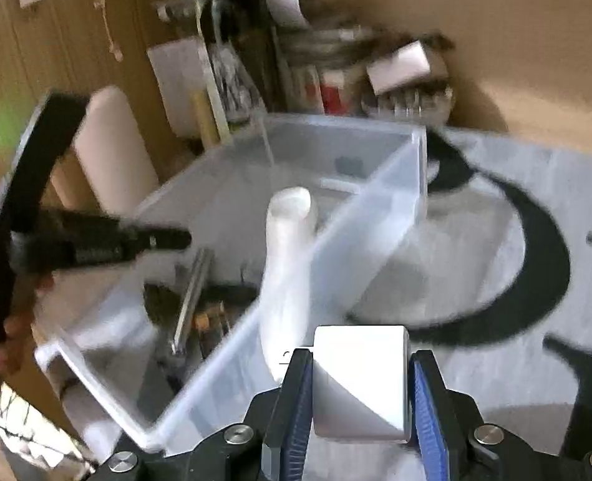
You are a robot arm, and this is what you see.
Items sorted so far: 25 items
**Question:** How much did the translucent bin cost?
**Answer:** I can't tell the bin's price from what I see.

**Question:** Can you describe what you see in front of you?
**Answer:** My gripper is holding a white, rounded block over a grey surface with bold black curved markings. Beside it is a translucent plastic bin with a white bottle-shaped object and some small items inside, and a black tool or gripper reaches in from the left. Behind the bin is a jumble of assorted things against a brown wall.

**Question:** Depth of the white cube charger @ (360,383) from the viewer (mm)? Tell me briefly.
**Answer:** I'd say 106 millimetres.

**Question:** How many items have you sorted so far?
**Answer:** 25 items

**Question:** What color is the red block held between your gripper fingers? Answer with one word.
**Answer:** White

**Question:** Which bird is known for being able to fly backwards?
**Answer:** The hummingbird

